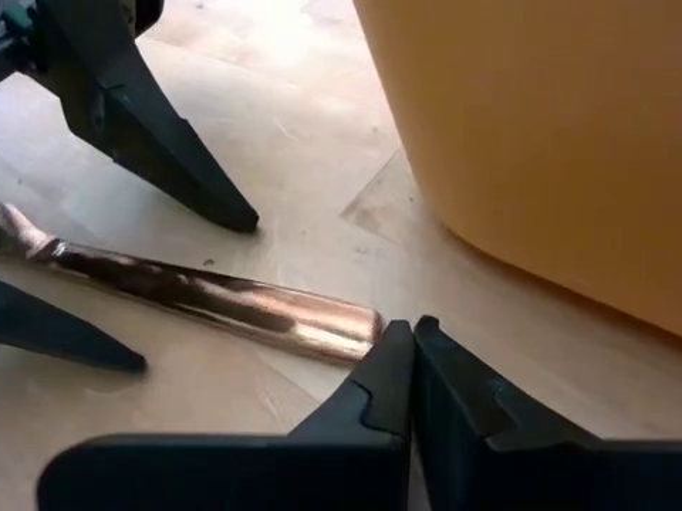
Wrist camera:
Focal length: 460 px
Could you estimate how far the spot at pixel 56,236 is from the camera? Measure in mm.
154 millimetres
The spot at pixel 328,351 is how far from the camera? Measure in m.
0.113 metres
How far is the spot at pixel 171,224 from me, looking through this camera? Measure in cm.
14.5 centimetres
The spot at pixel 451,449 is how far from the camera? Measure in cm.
7.0 centimetres
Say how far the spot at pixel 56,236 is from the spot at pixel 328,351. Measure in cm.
10.3 centimetres
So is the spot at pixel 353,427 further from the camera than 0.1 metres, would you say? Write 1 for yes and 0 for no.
0
